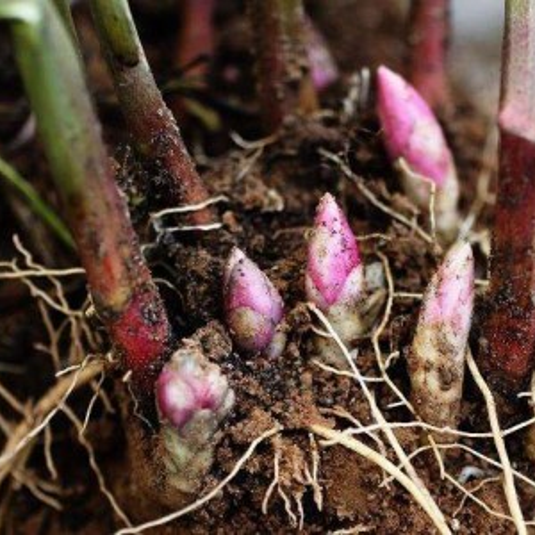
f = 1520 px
The breadth of the pink sprout @ column 332, row 259 is about 15 millimetres.
Between the root @ column 375, row 198 and the pink sprout @ column 332, row 259, the distance is 61 millimetres.
